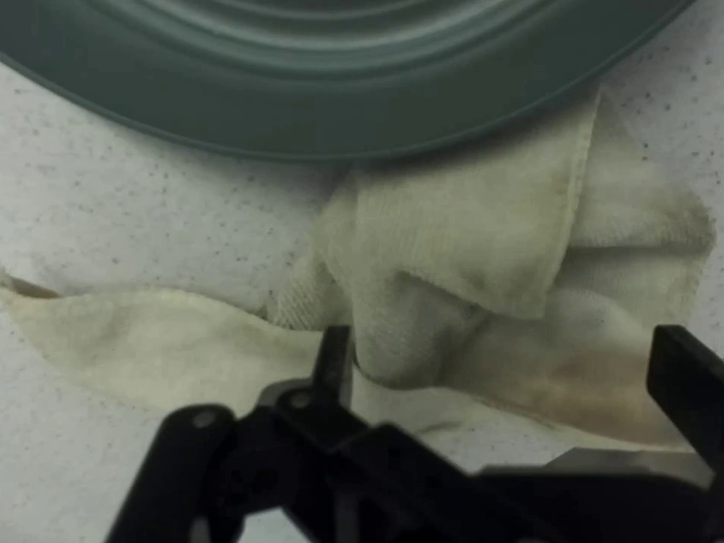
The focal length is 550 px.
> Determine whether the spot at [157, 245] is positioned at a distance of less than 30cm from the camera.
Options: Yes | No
Yes
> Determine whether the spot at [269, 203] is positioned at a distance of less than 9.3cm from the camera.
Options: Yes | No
No
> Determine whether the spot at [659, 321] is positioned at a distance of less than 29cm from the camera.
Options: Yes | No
Yes
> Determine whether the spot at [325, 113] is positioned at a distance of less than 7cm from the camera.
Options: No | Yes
No
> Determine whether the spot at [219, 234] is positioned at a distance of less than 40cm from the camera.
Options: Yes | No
Yes
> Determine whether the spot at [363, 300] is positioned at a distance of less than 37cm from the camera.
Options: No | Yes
Yes
